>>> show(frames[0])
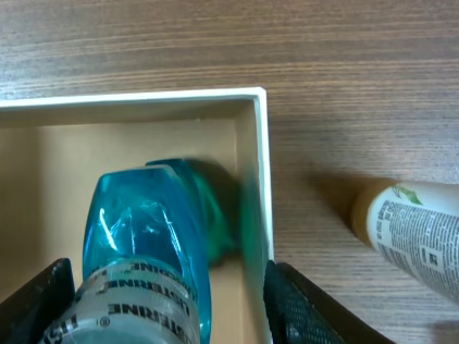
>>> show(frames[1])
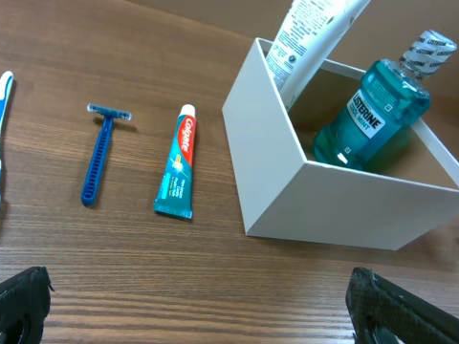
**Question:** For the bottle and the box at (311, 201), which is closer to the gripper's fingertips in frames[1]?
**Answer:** the box

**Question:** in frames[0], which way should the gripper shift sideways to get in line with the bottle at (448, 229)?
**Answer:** right

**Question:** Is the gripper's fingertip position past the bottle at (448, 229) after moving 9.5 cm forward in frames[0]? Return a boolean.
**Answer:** true

